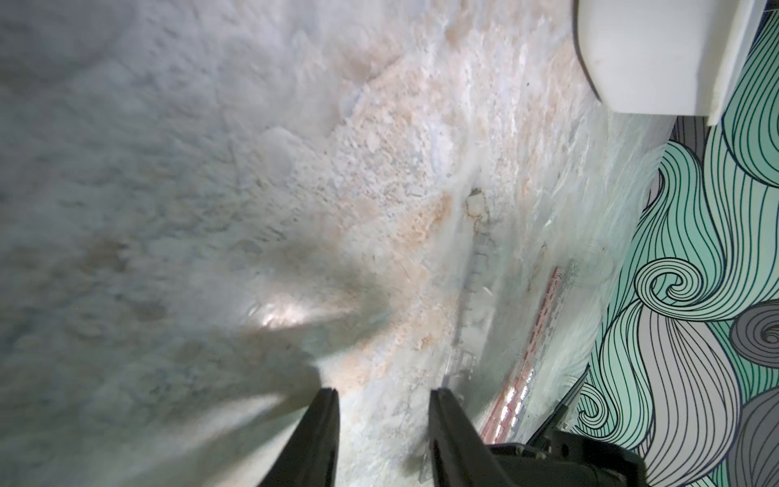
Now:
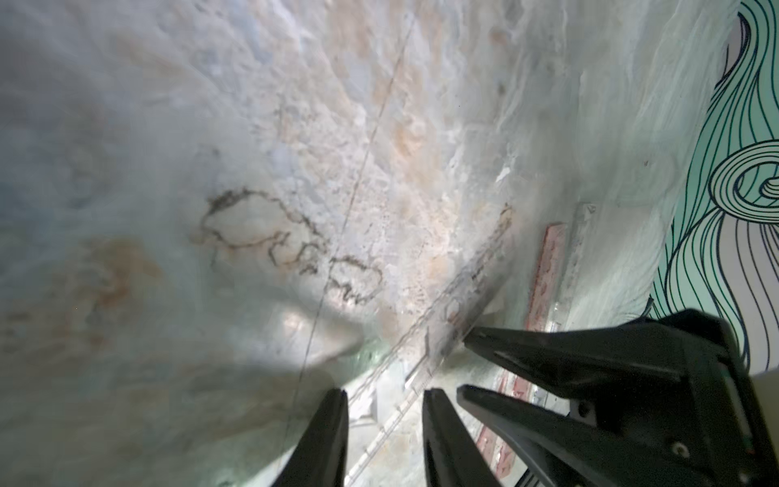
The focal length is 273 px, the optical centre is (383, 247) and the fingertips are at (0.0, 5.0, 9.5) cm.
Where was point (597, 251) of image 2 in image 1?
[570, 303]
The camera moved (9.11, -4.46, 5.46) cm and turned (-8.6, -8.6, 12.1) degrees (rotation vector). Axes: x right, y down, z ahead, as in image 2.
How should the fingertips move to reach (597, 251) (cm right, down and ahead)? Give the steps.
Match in image 1: (570, 303)
Lens distortion: small
Corrected for the turn = (570, 303) rotated by (8.6, 8.6, -12.1) degrees = (640, 216)
Shift in x = 640 - 597 = 43 px
Pixels from centre = 640 - 383 = 257 px
Depth = (focal length * move right - pixels from centre * move ahead) / shift = (273 * 9.11 - 257 * 5.46) / 43 = (2487.03 - 1403.22) / 43 = 1083.81 / 43 = 25.2 cm
Right of the camera = (x - centre x) * depth / focal length = (597 - 383) * 25.2 / 273 = 19.8 cm
Down from the camera = (y - centre y) * depth / focal length = (251 - 247) * 25.2 / 273 = 0.4 cm
From the fingertips = (right, down, depth) - fingertips = (19.8, 0.4, 25.2) - (0.0, 5.0, 9.5) = (19.8, -4.6, 15.7) cm
Would the fingertips close on that exact spot? no
